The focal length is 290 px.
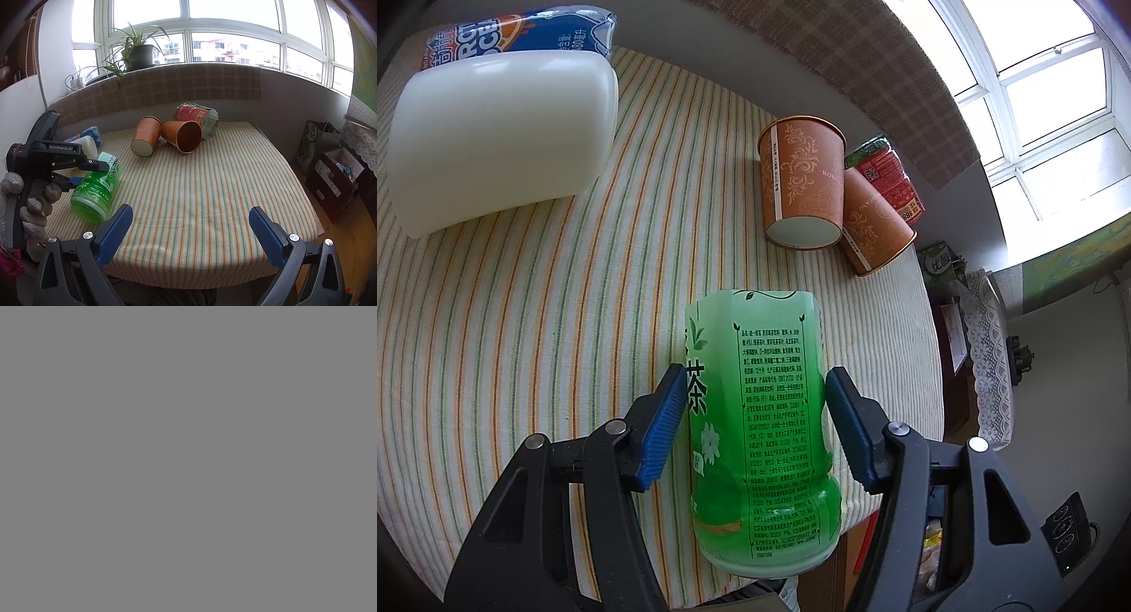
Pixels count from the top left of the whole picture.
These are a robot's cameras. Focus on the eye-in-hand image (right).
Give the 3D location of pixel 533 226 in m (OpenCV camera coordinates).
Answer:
(-0.106, -0.035, 0.109)

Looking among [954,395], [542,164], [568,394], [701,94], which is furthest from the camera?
[954,395]

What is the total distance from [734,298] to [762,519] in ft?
0.263

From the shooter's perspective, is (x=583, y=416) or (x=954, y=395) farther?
(x=954, y=395)

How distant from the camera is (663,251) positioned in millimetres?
152

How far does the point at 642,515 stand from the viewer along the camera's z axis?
0.330ft

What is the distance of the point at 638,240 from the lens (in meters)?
0.144

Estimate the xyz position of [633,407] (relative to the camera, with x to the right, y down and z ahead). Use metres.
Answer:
(-0.039, 0.036, 0.086)

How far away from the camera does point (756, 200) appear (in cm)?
21.4

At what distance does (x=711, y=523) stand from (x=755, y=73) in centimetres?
39.0

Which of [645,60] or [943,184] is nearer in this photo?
[645,60]

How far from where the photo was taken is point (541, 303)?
104 millimetres

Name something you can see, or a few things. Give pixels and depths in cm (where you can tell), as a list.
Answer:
- cut tea bottle (759, 415): 9.2 cm
- blue-labelled cup (518, 33)
- white cup (499, 141)

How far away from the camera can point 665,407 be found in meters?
0.089

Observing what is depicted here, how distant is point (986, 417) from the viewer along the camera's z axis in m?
0.820

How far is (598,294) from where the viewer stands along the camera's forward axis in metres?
0.123

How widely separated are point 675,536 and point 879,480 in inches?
4.34

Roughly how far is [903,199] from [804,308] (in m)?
0.228
